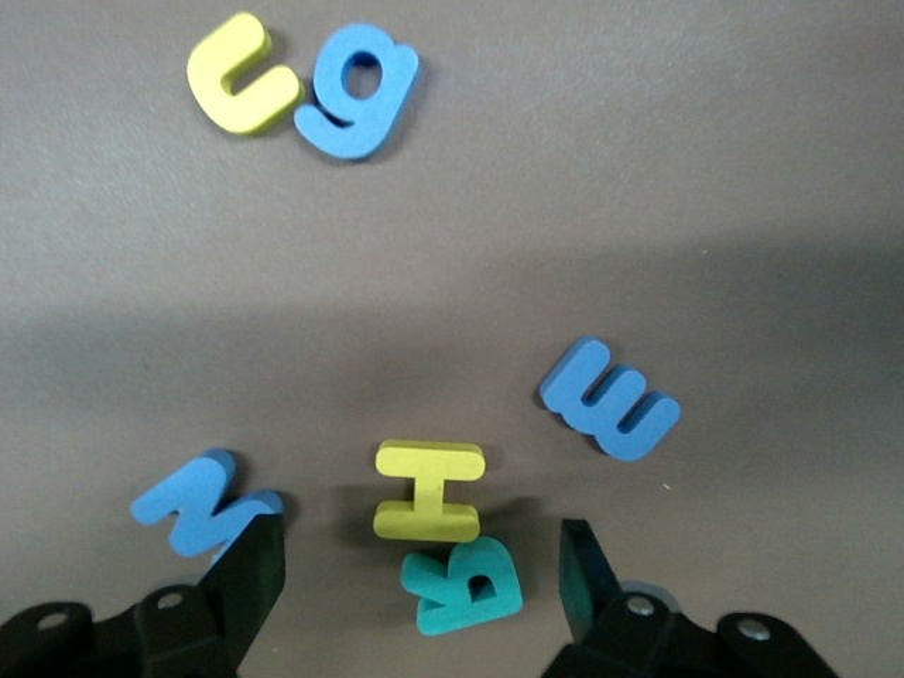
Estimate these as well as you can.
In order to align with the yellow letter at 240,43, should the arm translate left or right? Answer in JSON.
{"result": "left"}
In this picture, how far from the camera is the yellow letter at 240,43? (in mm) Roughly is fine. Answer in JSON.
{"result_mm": 133}
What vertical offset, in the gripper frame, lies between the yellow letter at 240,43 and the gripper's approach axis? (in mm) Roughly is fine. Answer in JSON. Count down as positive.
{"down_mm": -139}
